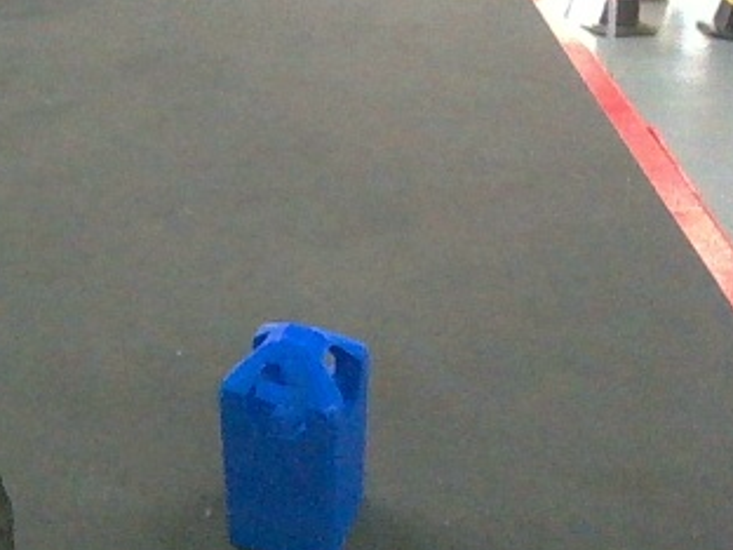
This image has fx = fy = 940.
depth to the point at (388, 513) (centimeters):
39.5
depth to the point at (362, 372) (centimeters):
35.0
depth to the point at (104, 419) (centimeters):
44.1
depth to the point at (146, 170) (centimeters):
71.5
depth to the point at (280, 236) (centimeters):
62.5
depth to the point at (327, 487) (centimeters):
34.2
